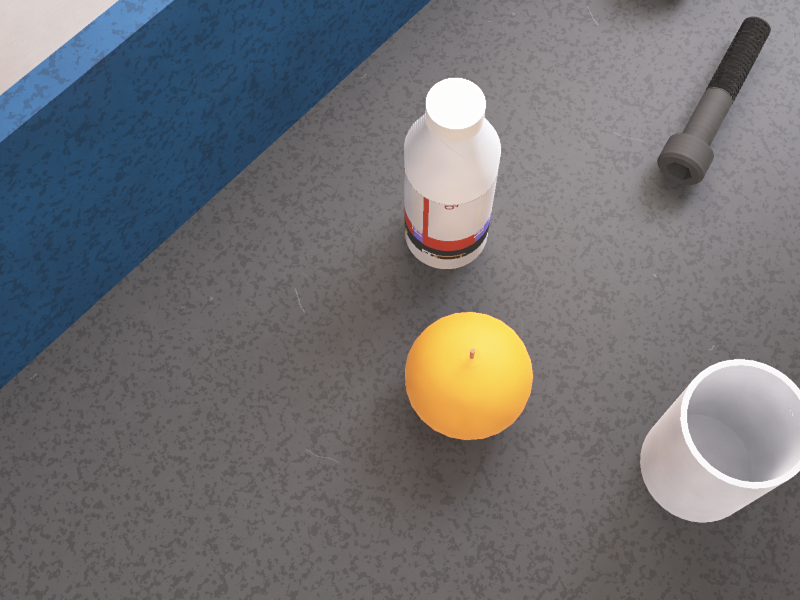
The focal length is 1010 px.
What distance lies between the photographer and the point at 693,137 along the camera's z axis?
632mm

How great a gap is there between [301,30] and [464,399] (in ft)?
0.793

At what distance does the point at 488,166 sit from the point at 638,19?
0.238m

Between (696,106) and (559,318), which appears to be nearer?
(559,318)

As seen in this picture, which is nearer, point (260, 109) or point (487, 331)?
point (487, 331)

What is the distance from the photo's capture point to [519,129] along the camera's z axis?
2.201 feet

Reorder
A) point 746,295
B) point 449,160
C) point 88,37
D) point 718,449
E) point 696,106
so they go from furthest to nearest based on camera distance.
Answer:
1. point 696,106
2. point 746,295
3. point 718,449
4. point 449,160
5. point 88,37

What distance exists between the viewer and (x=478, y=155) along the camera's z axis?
52.8cm

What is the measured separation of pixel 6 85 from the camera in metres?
1.629

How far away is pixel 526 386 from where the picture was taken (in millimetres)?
554

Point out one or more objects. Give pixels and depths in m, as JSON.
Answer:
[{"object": "bottle", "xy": [450, 176], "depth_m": 0.532}]

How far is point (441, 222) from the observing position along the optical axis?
1.882 feet

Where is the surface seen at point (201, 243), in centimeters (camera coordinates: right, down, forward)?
(-12.6, -3.6, 64.2)

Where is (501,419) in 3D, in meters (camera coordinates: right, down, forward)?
(0.055, 0.065, 0.549)

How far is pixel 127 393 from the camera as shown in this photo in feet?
1.984

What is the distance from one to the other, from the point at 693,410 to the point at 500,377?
126 millimetres

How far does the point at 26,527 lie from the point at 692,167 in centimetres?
45.1

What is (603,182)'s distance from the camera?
655mm
